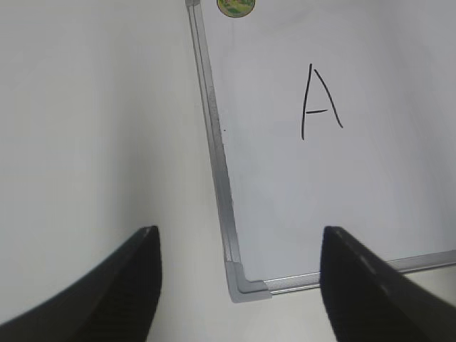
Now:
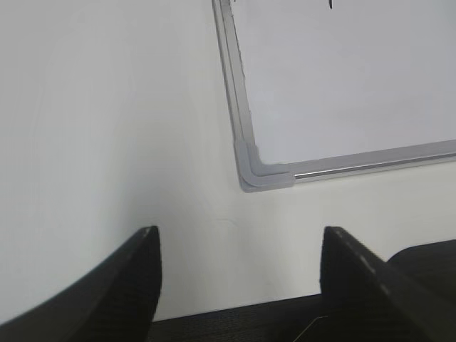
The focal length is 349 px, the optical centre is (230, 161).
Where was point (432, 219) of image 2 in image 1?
hidden
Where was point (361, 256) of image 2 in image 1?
on the gripper
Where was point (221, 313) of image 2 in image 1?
out of view
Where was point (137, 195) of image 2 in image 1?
hidden
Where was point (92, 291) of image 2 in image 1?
on the gripper
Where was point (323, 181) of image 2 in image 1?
[294, 295]
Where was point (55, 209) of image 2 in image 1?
hidden
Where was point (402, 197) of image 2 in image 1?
hidden
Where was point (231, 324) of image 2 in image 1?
out of view
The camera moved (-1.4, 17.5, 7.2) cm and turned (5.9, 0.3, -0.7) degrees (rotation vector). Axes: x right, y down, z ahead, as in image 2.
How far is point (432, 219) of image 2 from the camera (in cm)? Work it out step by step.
In image 1: hidden, so can't triangulate
Depth by eye ~ 29.2 cm
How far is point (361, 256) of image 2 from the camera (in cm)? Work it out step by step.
In image 1: it moves with the camera, so can't triangulate
Depth by eye ~ 9.4 cm
